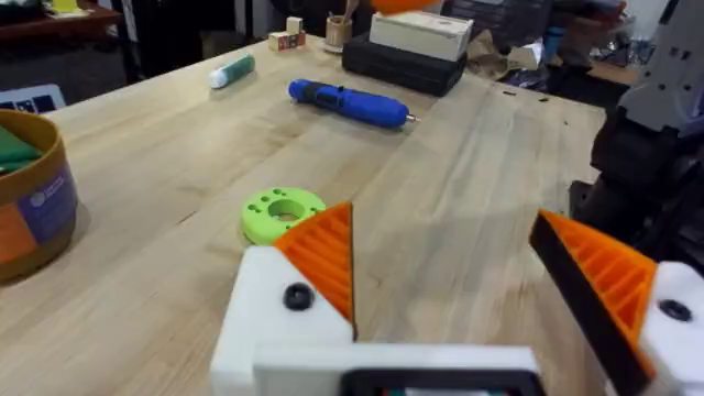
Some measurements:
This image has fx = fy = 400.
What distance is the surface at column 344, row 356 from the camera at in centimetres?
10.1 centimetres

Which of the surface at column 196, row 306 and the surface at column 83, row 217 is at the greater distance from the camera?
the surface at column 83, row 217

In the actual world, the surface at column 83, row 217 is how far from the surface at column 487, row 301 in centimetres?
40.7 centimetres

